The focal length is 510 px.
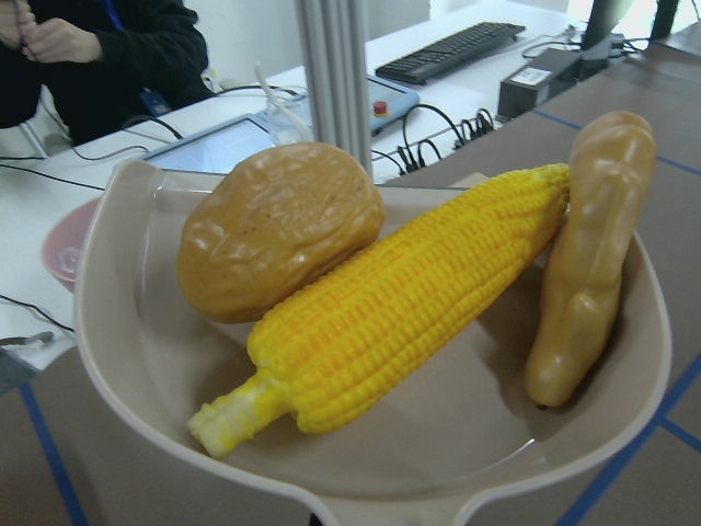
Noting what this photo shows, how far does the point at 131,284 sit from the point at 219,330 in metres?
0.04

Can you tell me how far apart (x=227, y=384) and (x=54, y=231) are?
0.53 m

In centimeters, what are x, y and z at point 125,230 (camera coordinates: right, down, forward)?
(-10.1, -1.6, 22.8)

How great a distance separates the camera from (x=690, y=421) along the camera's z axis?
410 millimetres

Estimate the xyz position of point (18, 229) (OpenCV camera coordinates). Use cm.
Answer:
(-56.7, -6.2, 86.5)

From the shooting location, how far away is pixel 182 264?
19.0cm

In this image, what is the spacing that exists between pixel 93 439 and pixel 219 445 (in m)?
0.33

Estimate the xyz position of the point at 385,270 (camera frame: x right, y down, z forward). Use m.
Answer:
(0.012, 0.001, 0.185)

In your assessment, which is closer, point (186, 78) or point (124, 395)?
point (124, 395)

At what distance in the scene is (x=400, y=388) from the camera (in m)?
0.21

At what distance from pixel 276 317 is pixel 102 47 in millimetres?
1129

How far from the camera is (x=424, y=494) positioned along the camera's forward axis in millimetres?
182

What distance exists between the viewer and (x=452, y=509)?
142mm

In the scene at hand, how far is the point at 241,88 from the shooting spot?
1226mm

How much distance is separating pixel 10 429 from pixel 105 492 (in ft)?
0.40

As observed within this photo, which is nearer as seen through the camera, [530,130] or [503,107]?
[530,130]

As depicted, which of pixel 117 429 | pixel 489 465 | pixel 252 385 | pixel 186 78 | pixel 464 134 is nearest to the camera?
pixel 252 385

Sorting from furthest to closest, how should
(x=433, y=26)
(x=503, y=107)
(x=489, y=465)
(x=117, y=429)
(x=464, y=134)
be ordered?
1. (x=433, y=26)
2. (x=503, y=107)
3. (x=464, y=134)
4. (x=117, y=429)
5. (x=489, y=465)

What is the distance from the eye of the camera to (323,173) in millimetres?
199

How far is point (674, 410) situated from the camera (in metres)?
0.42

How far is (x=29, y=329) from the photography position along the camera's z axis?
682 mm

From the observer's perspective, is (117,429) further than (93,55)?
No

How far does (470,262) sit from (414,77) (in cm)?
106.5
